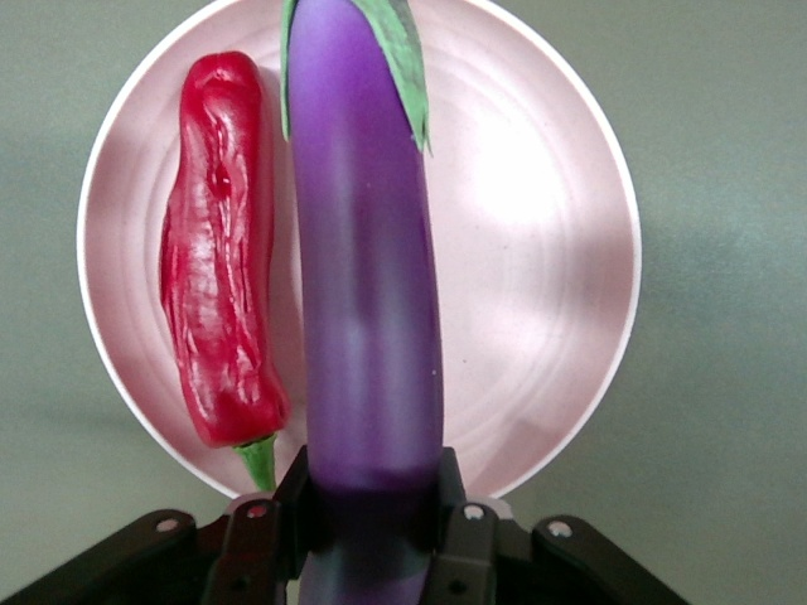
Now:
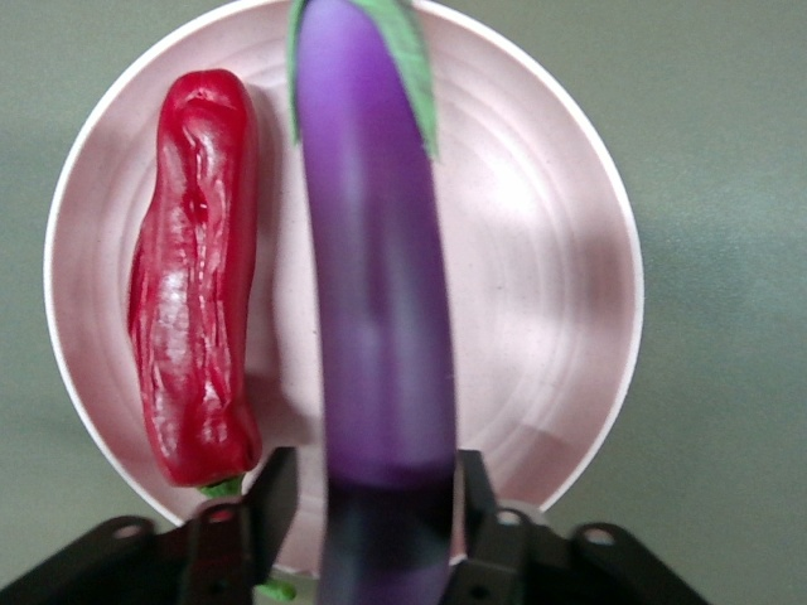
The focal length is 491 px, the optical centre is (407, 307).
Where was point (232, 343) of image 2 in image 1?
[259, 307]
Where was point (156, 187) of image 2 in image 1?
[181, 164]
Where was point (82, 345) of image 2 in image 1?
[116, 321]
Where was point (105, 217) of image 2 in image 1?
[131, 198]
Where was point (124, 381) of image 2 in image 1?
[156, 354]
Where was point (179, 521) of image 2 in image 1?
[216, 481]
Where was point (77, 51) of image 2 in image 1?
[94, 43]
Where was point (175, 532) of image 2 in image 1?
on the gripper
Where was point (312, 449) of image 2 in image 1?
hidden
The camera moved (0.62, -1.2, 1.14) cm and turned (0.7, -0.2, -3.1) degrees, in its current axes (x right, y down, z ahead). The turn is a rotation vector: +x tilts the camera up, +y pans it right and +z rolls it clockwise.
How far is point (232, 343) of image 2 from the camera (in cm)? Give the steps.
Same point in image 1: (259, 307)
Lens distortion: small
Without the rotation = (259, 307) rotated by (-0.7, 0.2, 3.1) degrees = (261, 305)
Shift in y = 305 − 343 = -38 px
Pixels from centre = 305 − 307 = -2 px
Depth = (focal length × move down − pixels from centre × move ahead) ÷ shift = (491 × (-1.2) − (-2) × 1.14) ÷ (-38) = (-589.2 − (-2.28)) ÷ (-38) = -586.92 ÷ (-38) = 15.4 cm
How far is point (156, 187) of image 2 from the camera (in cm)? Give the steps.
Same point in image 1: (181, 164)
Lens distortion: small
Without the rotation = (181, 164) rotated by (-0.7, 0.2, 3.1) degrees = (192, 159)
Shift in x = 192 − 156 = 36 px
Pixels from centre = 192 − 407 = -215 px
Depth = (focal length × move right − pixels from centre × move ahead) ÷ shift = (491 × 0.62 − (-215) × 1.14) ÷ 36 = (304.42 − (-245.1)) ÷ 36 = 549.52 ÷ 36 = 15.3 cm
